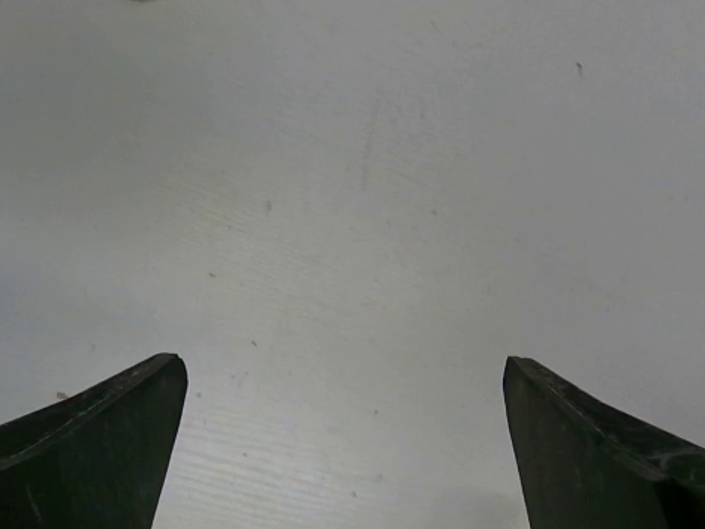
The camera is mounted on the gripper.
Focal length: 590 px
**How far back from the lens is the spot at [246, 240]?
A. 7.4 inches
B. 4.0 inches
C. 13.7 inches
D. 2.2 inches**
C

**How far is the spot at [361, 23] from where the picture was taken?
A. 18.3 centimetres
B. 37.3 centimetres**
B

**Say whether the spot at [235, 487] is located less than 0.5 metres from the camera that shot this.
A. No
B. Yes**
B

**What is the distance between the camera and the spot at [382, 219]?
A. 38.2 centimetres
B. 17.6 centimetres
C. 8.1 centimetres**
A

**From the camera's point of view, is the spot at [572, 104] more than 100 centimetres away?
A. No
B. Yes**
A

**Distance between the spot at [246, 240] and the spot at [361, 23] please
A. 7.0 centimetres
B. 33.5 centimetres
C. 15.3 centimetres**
C

